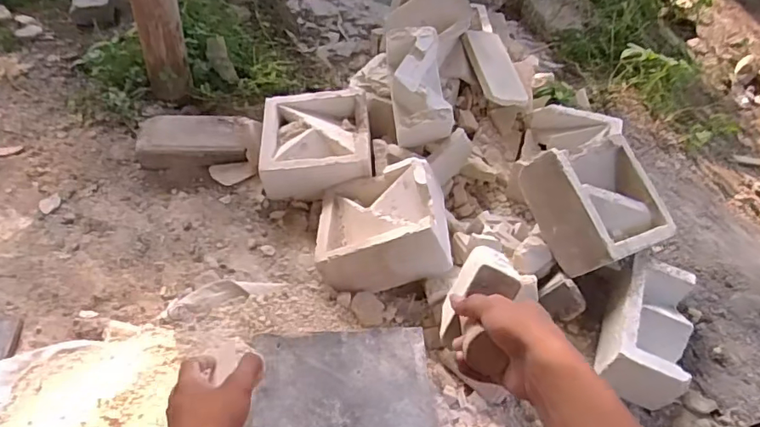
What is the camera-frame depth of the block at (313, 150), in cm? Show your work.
Edge pixels: (260, 144), (370, 144)
Real size parallel to the image plane: about 21.4 cm
Size in the image = 370 - 260 = 110 px
Focal length: about 520 px
Distance from the camera = focal length * real size / size in the image = 520 * 21.4 / 110 = 101.2 cm
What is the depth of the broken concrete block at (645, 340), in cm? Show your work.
Edge pixels: (666, 264), (634, 404)
Real size parallel to the image plane: about 22.1 cm
Size in the image = sqrt((666 - 634)^2 + (404 - 264)^2) = 144 px
Distance from the camera = focal length * real size / size in the image = 520 * 22.1 / 144 = 79.8 cm
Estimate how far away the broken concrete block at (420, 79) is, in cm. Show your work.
Edge pixels: (411, 27), (427, 144)
Real size parallel to the image plane: about 22.7 cm
Size in the image = sqrt((427 - 411)^2 + (144 - 27)^2) = 118 px
Distance from the camera = focal length * real size / size in the image = 520 * 22.7 / 118 = 100.0 cm
